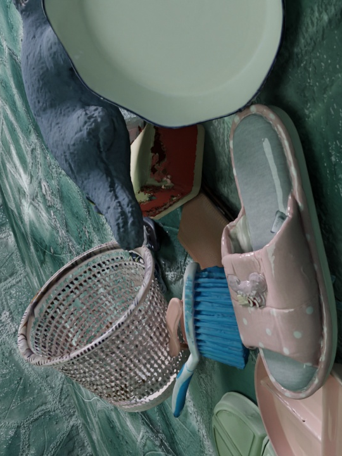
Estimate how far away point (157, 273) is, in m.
0.923
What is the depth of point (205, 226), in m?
0.672
